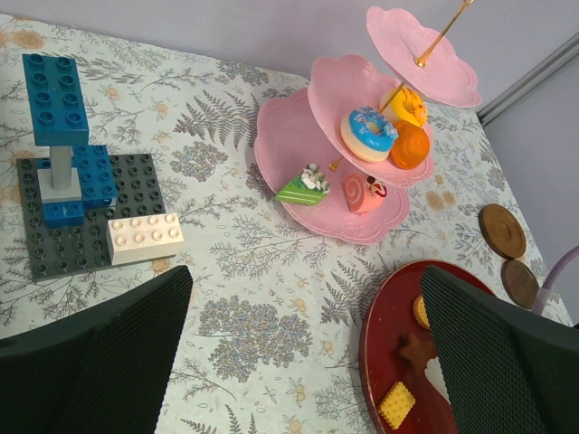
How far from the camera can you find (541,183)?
0.79 m

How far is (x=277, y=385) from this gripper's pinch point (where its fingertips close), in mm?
308

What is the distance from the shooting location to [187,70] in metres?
0.55

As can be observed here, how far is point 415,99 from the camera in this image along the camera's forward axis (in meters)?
0.52

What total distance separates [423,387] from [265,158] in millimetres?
360

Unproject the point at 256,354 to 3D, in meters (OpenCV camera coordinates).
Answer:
(-0.035, 0.148, 0.418)

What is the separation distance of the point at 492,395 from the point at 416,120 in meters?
0.46

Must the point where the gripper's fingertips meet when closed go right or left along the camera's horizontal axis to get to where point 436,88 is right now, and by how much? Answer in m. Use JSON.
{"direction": "right", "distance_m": 0.151}

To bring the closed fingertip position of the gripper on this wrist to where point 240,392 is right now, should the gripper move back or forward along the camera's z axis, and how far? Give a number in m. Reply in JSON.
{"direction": "forward", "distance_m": 0.245}

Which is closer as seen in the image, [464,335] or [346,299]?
[464,335]

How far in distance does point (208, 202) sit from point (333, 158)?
0.686 ft

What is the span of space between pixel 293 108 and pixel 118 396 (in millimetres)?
532

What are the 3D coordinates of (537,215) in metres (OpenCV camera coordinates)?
(0.534, -0.003, 0.799)

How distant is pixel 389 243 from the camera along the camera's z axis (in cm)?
56.9

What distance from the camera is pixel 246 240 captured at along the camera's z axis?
47.4 centimetres

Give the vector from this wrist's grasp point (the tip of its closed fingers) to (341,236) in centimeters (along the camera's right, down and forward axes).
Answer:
(6.3, 0.6, 36.9)

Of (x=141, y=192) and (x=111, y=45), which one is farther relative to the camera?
(x=111, y=45)

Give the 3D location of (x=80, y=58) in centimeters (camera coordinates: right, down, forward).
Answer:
(-25.5, -19.4, 48.9)

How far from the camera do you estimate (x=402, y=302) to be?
52.5cm

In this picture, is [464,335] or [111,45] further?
[111,45]

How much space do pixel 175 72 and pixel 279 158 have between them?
0.18 meters

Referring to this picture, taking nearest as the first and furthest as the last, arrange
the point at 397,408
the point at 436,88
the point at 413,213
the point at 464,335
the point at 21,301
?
the point at 464,335
the point at 21,301
the point at 436,88
the point at 397,408
the point at 413,213

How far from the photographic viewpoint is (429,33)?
1.502 ft

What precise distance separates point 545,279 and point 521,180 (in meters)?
0.25

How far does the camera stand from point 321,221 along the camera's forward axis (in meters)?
0.53

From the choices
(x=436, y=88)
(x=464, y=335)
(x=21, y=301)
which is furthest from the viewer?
(x=436, y=88)

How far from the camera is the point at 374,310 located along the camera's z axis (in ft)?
1.62
